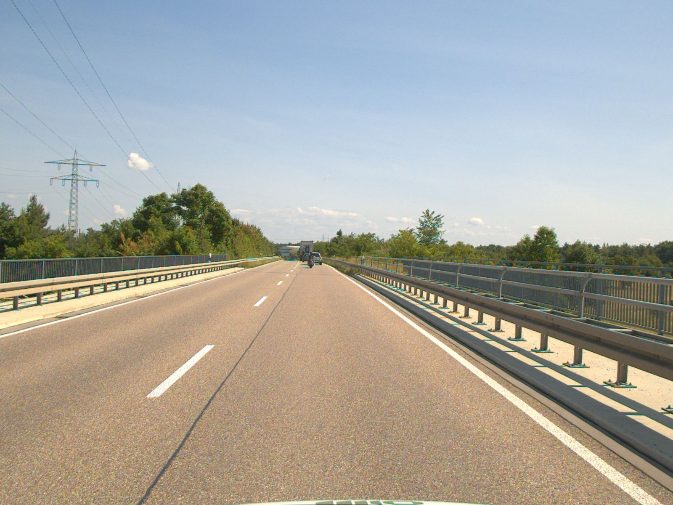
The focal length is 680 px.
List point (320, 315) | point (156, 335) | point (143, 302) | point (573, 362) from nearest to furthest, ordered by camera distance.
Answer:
point (573, 362) → point (156, 335) → point (320, 315) → point (143, 302)

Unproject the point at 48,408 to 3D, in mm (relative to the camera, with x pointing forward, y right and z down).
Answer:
(6506, -2765, 1423)

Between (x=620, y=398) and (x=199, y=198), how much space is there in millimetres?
65090

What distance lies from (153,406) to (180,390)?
84 centimetres

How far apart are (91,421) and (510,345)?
21.9ft

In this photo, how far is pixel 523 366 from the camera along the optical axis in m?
8.76

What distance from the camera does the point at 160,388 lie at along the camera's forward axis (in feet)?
24.5

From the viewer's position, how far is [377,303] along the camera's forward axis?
1977 cm

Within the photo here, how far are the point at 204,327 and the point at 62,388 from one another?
5.94m

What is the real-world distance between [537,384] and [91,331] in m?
8.18

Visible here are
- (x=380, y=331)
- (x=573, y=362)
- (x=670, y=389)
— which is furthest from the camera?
(x=380, y=331)

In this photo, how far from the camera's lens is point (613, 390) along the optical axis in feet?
24.1

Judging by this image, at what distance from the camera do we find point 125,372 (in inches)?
332

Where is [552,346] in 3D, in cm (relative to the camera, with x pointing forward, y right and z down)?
(1036, 329, 136)

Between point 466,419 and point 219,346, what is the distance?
548cm

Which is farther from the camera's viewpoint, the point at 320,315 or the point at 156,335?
the point at 320,315

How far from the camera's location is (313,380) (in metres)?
8.07

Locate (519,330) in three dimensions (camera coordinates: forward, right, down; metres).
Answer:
(11.77, 3.17, 1.28)

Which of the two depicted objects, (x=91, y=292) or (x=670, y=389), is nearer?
(x=670, y=389)

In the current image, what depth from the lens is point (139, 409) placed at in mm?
6457

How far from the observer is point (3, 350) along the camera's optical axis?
33.2 feet

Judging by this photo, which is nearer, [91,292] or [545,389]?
[545,389]

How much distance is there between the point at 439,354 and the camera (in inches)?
396
